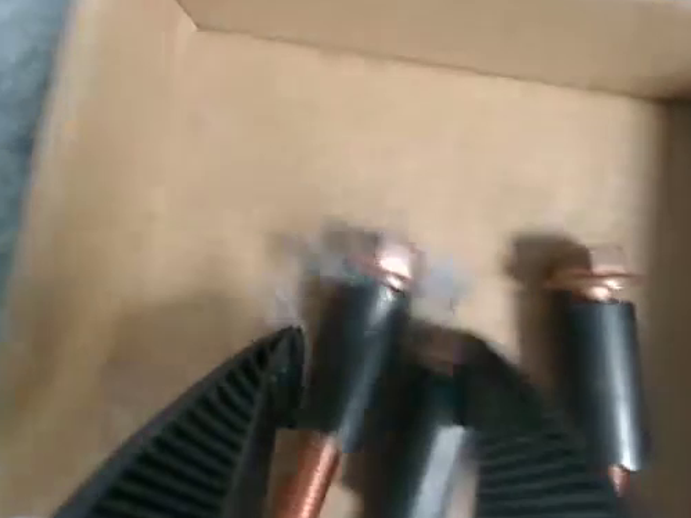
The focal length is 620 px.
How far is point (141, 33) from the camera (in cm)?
13.1
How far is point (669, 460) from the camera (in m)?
0.14
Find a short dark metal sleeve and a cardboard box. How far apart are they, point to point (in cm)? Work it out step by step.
Short dark metal sleeve: pixel (598, 355), depth ≈ 13.3 cm
Cardboard box: pixel (266, 79), depth ≈ 15.7 cm
Offset in the image plane ≈ 9.8 cm
Depth offset = 15.7 − 13.3 = 2.4 cm
Straight-line distance = √(offset in the image plane² + depth offset²) = √(9.8² + 2.4²) = 10.1 cm
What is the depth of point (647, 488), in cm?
14.2
